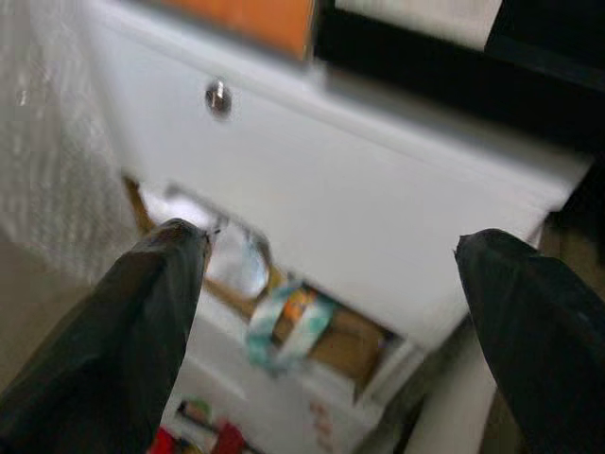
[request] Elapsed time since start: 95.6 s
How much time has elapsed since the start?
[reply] 95.6 s
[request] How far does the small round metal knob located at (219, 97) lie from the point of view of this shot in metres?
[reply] About 0.260 m
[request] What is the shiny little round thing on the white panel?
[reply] It looks like a small metal knob on the front of the white furniture.
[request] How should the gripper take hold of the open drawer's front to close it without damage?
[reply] It should push gently and evenly on the front until it slides shut, keeping the contents clear of the edge.
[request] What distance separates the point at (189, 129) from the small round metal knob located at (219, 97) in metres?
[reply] About 0.046 m
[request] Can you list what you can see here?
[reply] I can see two dark gripper fingers, white furniture with a round metal knob, a compartment holding assorted items, some red items below, and an orange item on top.
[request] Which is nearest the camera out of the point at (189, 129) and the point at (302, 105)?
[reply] The point at (302, 105)
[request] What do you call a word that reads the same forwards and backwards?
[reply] A palindrome
